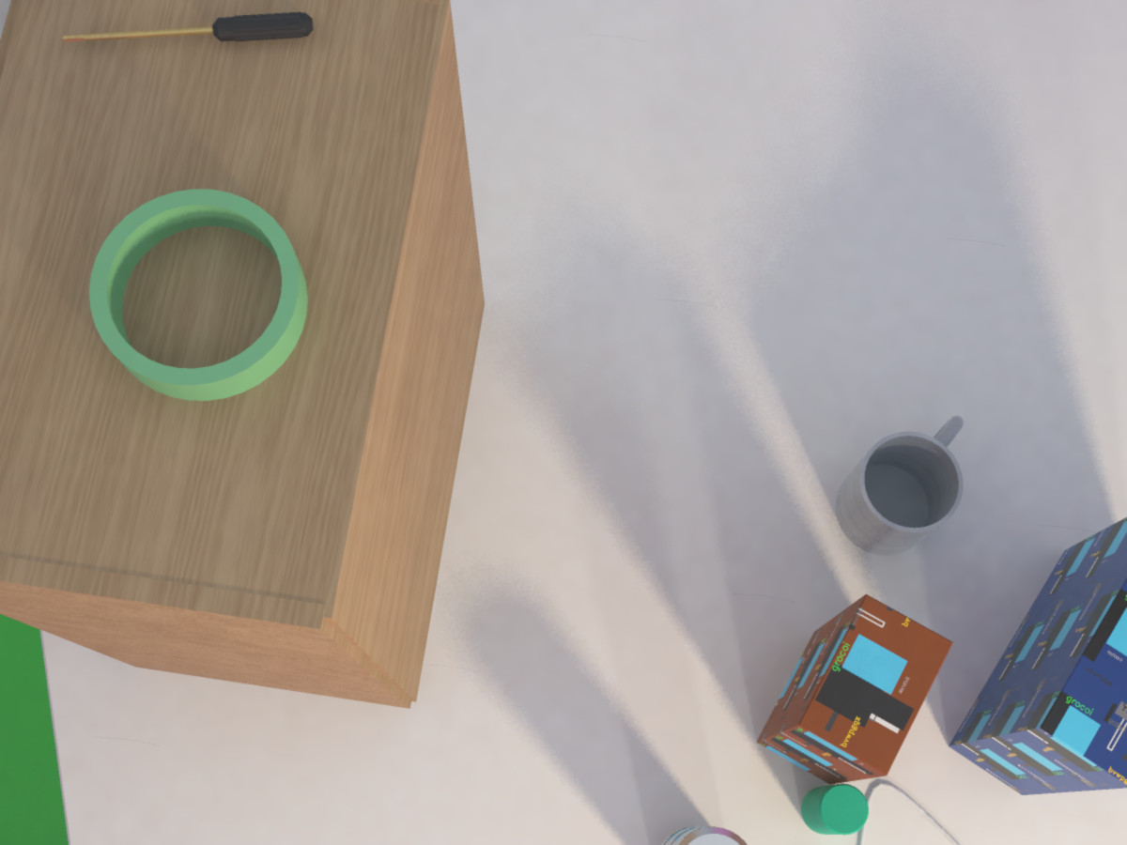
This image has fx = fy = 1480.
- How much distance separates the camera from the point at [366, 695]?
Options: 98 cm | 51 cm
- 98 cm
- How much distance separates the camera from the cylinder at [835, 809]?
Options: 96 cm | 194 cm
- 96 cm
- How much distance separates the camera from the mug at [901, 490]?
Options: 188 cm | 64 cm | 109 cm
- 109 cm
